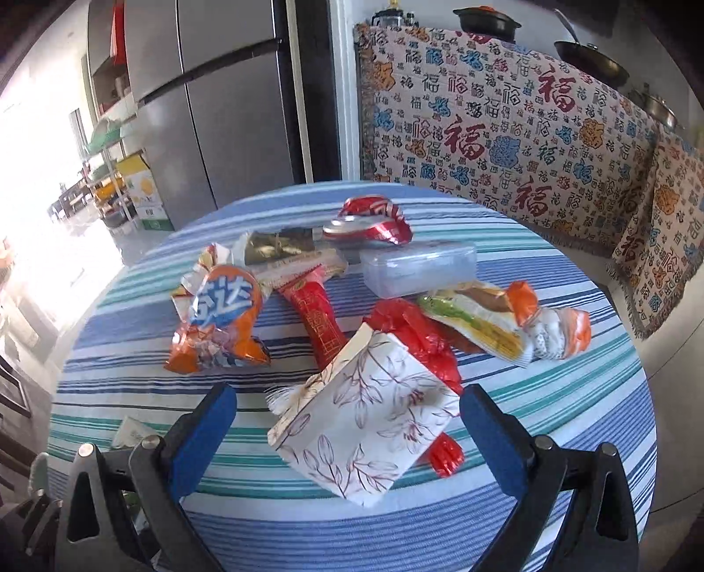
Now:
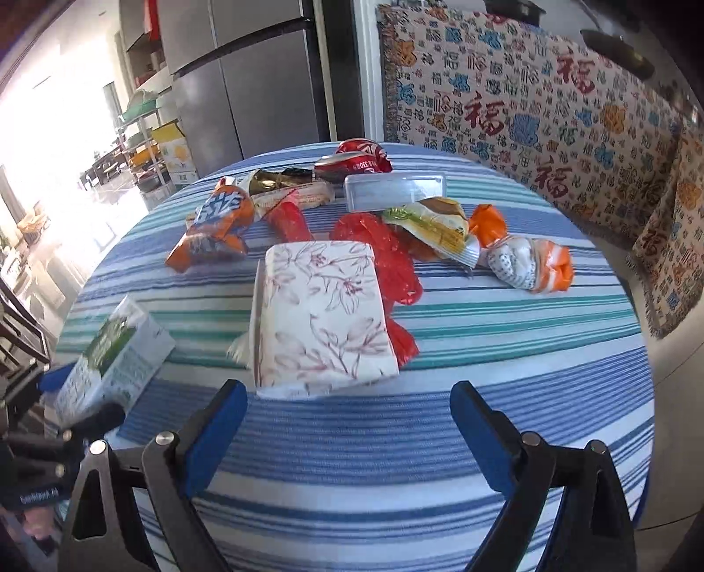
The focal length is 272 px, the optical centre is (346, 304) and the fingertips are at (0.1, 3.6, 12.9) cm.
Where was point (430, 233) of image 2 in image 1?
[485, 336]
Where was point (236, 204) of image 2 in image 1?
[247, 298]
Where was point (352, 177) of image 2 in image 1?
[382, 257]
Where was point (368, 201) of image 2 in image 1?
[399, 283]
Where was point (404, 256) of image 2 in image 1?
[450, 356]
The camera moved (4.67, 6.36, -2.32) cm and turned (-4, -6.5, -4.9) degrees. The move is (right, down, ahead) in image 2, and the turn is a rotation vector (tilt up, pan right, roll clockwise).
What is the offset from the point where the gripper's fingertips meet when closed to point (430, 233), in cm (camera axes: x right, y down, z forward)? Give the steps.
Match in image 1: (485, 336)
Lens distortion: too large to triangulate
Depth ~ 16.6 cm
Right of the camera ~ 5.4 cm
Down from the camera ~ -4.6 cm
Offset = (right, down, depth) - fingertips = (5.4, -4.6, 16.6) - (0.1, 3.6, 12.9) = (5.3, -8.2, 3.7) cm
Would the fingertips close on that exact spot? no
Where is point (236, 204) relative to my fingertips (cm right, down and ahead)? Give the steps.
Match in image 1: (247, 298)
Lens distortion: too large to triangulate
Depth ~ 20.7 cm
Right of the camera ~ -9.4 cm
Down from the camera ~ -8.6 cm
Offset = (right, down, depth) - fingertips = (-9.4, -8.6, 20.7) - (0.1, 3.6, 12.9) = (-9.5, -12.2, 7.8) cm
Would the fingertips close on that exact spot? no
